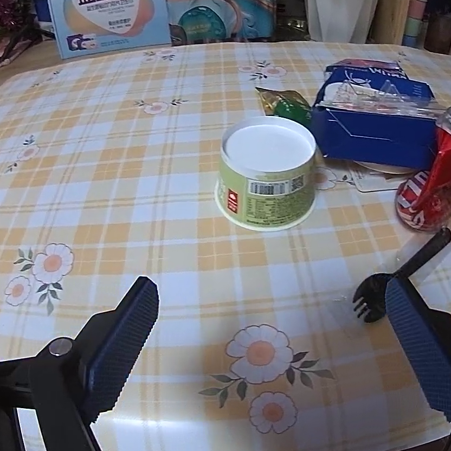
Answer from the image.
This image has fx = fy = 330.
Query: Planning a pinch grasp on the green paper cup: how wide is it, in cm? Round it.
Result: Probably around 7 centimetres.
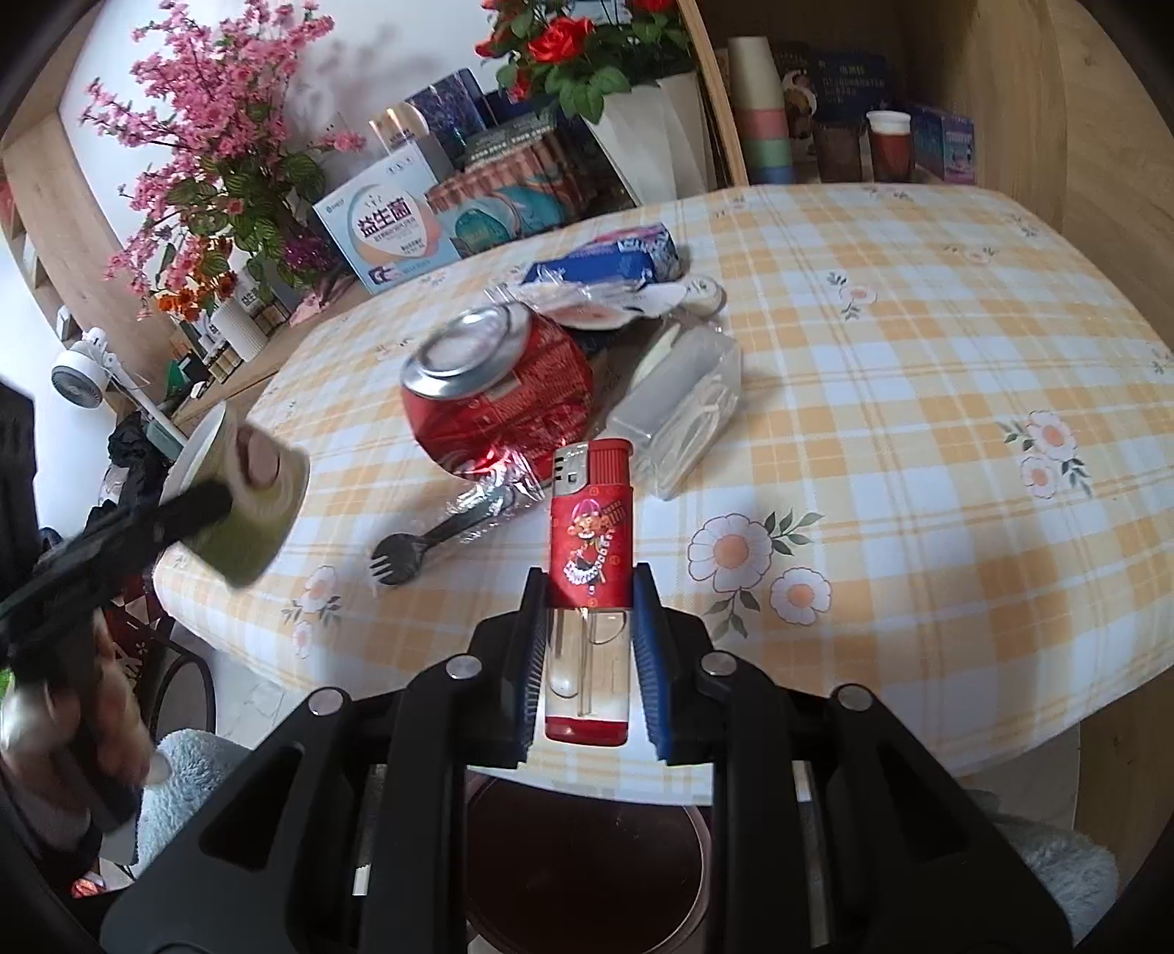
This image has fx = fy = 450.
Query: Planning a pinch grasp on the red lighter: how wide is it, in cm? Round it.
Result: Probably around 2 centimetres.
